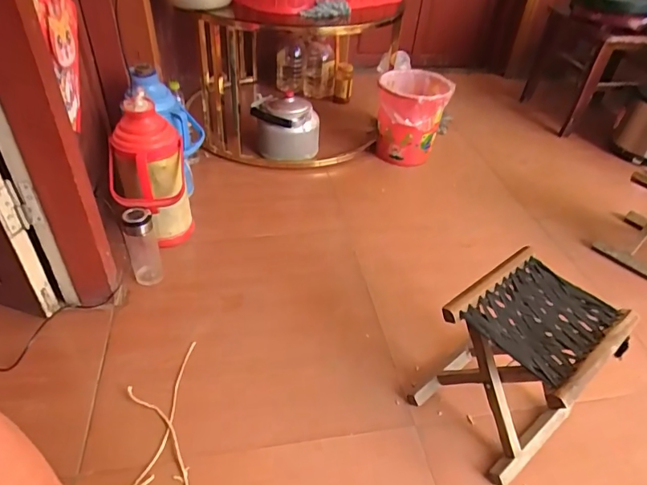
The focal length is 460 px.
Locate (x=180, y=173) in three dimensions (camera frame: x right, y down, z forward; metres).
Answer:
(-0.334, -0.162, 1.076)

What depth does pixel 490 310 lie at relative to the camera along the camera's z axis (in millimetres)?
773

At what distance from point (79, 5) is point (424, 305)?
3.526 feet

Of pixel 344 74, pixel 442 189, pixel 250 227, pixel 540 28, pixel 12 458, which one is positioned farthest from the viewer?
pixel 540 28

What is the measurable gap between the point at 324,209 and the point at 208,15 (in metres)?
0.59

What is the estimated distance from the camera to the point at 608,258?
1240 millimetres

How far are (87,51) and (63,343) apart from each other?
695 mm

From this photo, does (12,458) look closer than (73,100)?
Yes

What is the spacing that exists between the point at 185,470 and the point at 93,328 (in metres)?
0.40

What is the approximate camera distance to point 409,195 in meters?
1.42

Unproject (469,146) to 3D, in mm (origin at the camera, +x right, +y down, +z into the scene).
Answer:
(514, -338, 1626)

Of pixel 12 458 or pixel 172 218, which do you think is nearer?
pixel 12 458

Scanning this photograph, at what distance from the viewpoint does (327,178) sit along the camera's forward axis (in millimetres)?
1499

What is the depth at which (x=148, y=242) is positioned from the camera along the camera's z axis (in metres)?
1.12

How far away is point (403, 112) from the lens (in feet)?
4.70

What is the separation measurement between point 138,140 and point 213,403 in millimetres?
579

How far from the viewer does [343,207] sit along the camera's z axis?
1.38 metres

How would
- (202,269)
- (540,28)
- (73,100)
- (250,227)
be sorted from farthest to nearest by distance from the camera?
1. (540,28)
2. (250,227)
3. (202,269)
4. (73,100)

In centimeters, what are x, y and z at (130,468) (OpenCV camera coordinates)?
(-32.9, 38.5, 78.5)

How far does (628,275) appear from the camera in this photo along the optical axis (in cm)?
120.5

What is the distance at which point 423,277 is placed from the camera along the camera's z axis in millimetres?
1187

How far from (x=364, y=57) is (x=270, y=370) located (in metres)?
1.66

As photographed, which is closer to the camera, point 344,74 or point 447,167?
point 447,167
